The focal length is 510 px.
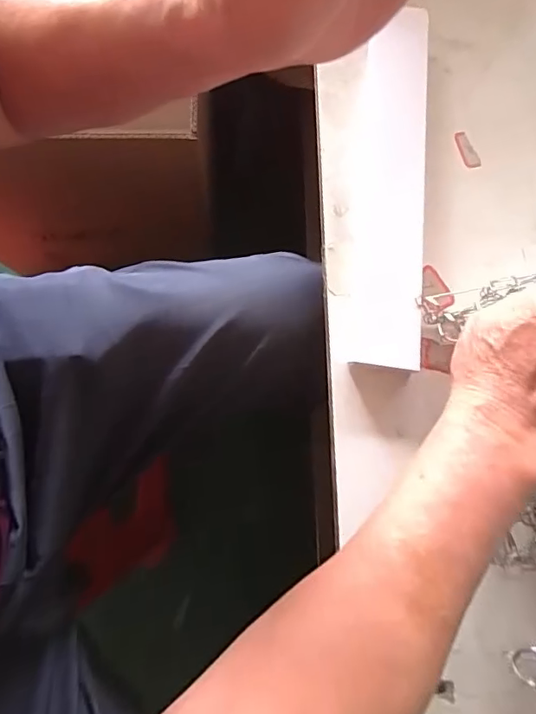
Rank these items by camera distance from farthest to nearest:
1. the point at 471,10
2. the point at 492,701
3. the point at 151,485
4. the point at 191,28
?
the point at 151,485 → the point at 471,10 → the point at 492,701 → the point at 191,28

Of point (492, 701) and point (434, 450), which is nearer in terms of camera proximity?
point (434, 450)

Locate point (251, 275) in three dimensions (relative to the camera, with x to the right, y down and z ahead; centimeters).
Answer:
(-1.6, -7.8, 45.4)

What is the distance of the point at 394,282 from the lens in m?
0.41

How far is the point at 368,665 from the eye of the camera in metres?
0.27

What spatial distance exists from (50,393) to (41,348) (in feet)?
0.12

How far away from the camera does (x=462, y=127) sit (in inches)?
17.16

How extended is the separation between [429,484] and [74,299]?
1.002 feet

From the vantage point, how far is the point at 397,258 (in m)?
0.41

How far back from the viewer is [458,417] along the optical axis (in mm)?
318

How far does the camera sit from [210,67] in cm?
18.6

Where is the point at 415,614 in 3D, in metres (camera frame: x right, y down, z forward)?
(0.068, 0.112, 0.277)

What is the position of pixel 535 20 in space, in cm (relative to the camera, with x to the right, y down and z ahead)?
(26.7, -33.4, 44.7)

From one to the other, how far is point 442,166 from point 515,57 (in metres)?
0.15

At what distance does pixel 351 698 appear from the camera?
0.26 m

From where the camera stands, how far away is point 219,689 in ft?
0.93

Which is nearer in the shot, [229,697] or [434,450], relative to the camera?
[229,697]

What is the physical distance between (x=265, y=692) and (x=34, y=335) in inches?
11.52

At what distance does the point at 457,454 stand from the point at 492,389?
0.04m

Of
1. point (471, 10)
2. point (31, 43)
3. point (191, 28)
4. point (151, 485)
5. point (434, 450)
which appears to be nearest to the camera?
point (191, 28)

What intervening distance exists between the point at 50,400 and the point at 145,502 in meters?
0.47

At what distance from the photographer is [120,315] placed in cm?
43.1
